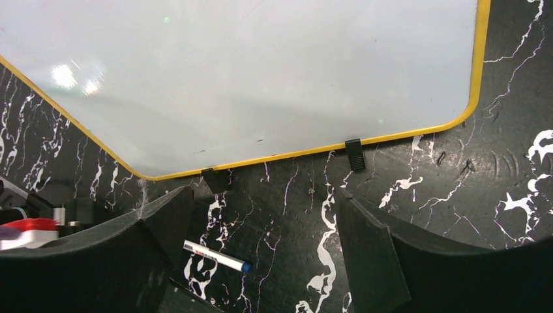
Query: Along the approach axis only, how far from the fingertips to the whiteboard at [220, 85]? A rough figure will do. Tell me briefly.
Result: 10 cm forward.
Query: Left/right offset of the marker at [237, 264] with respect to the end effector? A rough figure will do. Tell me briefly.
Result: 3 cm left or so.
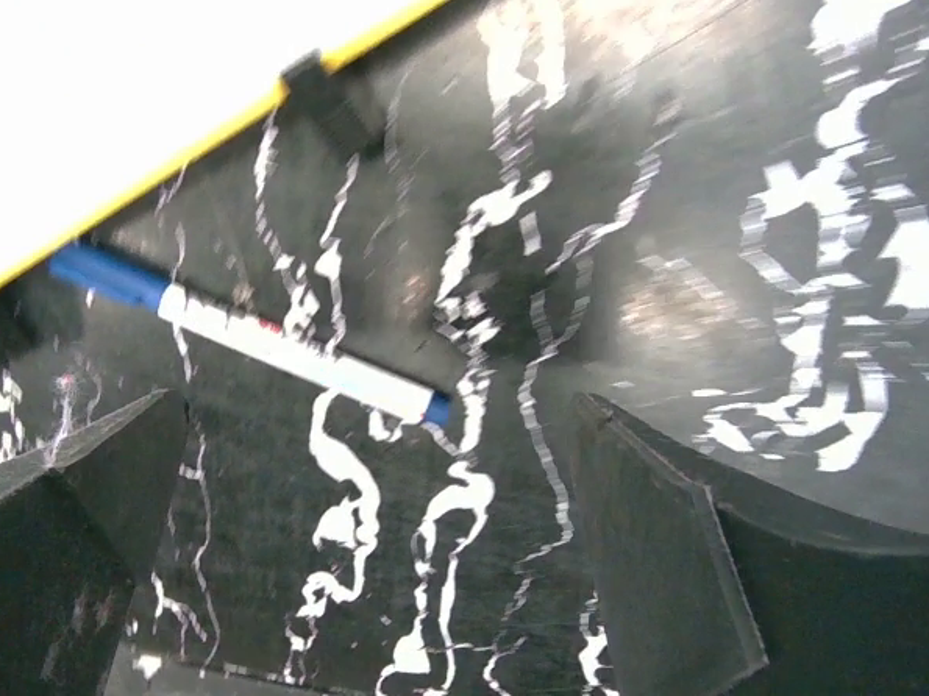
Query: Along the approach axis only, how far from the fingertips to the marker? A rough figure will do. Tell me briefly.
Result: 8 cm forward.
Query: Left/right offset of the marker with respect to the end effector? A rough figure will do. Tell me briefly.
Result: 10 cm left or so.
